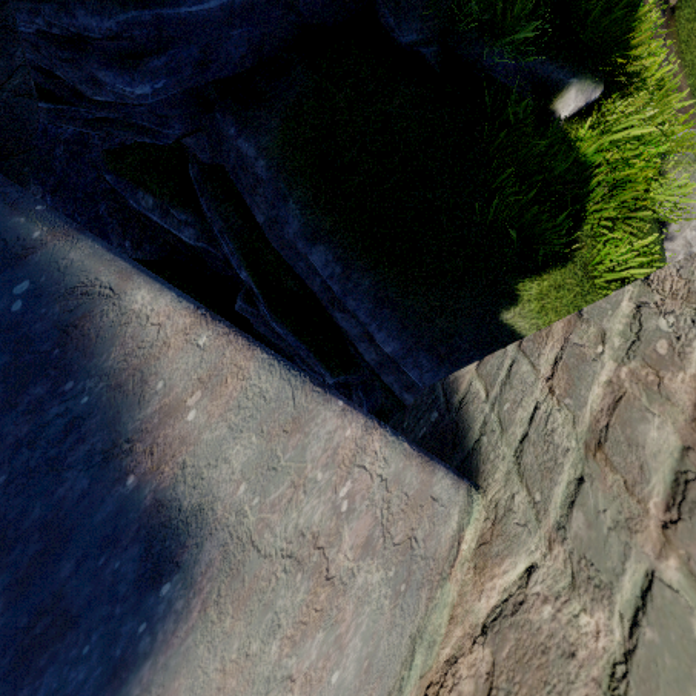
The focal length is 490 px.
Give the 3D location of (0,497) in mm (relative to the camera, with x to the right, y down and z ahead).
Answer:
(-514, 226, 795)

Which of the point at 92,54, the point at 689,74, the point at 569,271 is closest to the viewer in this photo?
the point at 92,54

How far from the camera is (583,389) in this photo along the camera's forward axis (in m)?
1.01

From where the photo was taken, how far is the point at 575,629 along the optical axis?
68 centimetres

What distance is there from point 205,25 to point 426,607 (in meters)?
5.21

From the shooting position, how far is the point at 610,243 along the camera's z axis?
5.96 m

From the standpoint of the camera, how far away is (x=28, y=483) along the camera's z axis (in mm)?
811

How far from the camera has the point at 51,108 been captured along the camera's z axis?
562 cm

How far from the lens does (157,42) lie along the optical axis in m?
4.63

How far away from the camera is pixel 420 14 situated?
17.3ft

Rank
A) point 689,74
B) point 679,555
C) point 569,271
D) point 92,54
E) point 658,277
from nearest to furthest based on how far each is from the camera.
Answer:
point 679,555
point 658,277
point 92,54
point 569,271
point 689,74

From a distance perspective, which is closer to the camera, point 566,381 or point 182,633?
point 182,633

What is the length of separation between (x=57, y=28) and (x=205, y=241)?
4967 mm

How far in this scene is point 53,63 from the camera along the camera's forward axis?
4726 mm

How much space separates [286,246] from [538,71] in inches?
131

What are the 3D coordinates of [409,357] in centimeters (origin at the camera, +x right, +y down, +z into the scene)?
(71, 11, 538)

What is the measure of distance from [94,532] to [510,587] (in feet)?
2.32

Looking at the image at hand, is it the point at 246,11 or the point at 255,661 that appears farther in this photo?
the point at 246,11

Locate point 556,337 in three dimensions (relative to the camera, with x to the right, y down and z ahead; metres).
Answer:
(0.56, -0.03, 1.25)

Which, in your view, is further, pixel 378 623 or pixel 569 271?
pixel 569 271

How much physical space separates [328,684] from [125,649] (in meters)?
0.34

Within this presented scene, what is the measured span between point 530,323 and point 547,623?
15.6 feet

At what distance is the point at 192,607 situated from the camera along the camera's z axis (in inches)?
32.5
